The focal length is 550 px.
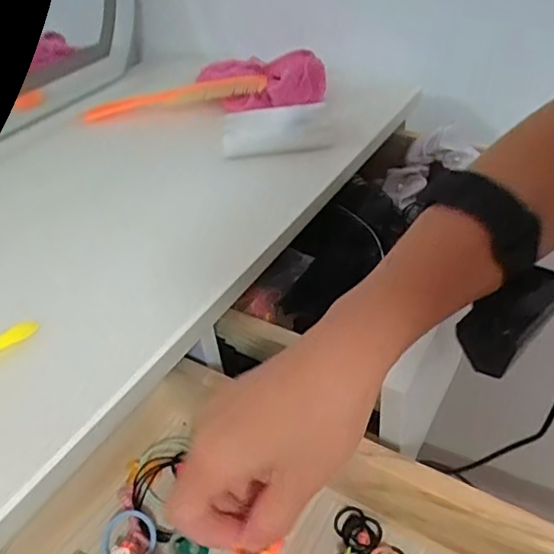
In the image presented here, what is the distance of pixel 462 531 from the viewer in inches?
11.93

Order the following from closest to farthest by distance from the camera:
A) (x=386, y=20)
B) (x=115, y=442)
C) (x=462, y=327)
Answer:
(x=462, y=327), (x=115, y=442), (x=386, y=20)

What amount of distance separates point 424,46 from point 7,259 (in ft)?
1.704

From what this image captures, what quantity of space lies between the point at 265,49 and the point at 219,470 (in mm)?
621

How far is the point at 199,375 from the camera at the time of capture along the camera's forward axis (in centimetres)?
37.4

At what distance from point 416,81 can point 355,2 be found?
14.1 centimetres

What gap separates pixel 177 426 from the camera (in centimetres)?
41.8

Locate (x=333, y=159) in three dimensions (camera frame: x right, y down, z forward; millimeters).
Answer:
(53, -111, 518)

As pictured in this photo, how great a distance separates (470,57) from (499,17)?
4.26 inches

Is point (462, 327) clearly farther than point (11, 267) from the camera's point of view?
No

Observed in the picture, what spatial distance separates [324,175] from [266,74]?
16.6 cm

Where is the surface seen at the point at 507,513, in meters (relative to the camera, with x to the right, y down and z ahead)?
(0.119, 0.122, 0.283)

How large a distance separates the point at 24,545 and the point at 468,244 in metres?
0.347

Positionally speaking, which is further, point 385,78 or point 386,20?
point 385,78

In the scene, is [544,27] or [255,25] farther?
[255,25]

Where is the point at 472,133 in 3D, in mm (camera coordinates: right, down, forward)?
(256, -188, 716)

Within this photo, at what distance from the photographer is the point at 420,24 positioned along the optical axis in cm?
49.1

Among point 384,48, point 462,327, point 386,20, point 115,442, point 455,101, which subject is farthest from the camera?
point 455,101

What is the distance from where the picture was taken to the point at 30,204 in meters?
0.646

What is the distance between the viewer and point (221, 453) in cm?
24.5

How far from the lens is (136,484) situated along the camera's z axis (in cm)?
37.2

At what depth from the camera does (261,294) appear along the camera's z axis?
1.523ft

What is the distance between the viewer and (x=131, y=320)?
2.228ft
